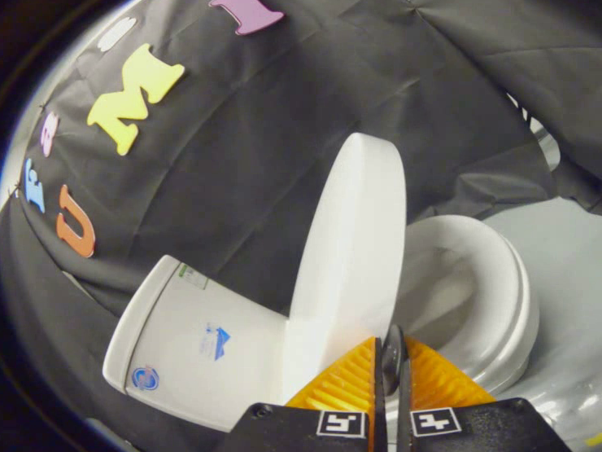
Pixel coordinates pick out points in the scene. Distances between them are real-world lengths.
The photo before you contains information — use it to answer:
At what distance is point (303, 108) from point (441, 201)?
2.234ft

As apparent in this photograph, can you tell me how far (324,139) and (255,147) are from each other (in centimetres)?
23.8

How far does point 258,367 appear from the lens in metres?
0.433

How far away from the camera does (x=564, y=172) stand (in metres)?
0.559

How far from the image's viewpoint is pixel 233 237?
1.031 metres

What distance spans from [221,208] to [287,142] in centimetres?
36.3

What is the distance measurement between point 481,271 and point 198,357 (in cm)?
47.7

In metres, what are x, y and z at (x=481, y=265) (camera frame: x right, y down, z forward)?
(0.229, 0.059, 0.278)

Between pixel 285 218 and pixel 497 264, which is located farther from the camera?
pixel 285 218

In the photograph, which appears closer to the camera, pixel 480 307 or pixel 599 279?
pixel 480 307

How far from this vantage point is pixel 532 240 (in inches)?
24.03

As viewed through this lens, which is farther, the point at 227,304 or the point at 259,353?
the point at 227,304

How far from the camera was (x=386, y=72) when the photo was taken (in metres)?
0.695

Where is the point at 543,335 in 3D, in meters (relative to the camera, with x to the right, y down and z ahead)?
(0.553, 0.317, 0.370)

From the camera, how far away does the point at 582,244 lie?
42.0 cm

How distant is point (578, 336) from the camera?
27.6 cm

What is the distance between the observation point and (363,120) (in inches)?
31.72

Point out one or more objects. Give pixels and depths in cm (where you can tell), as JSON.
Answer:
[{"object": "tank", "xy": [202, 344], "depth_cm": 40.7}, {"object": "bowl", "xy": [446, 289]}, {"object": "seat", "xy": [486, 296], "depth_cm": 24.2}, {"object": "toilet lid", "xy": [348, 247]}]
